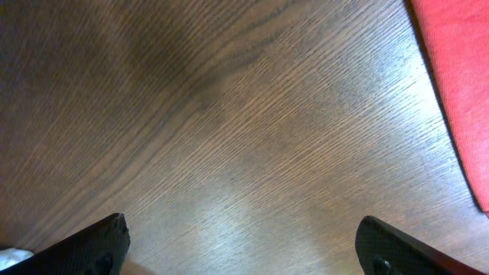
Prompt: how far is the cloth located at (x=454, y=19) off the gripper centerline, left or right? A rough figure will do.
Response: Right: 0.11 metres.

Prompt: What is the forward (approach-axis) distance from the jaw tips to the cloth located at (x=454, y=19)? A rough figure will do.
Response: About 0.07 metres.

Prompt: Please report the up or down distance, in the wrist camera image, between the gripper's pointing line and the cloth located at (x=454, y=19). A rough figure will do.
Response: Up: 0.07 metres.

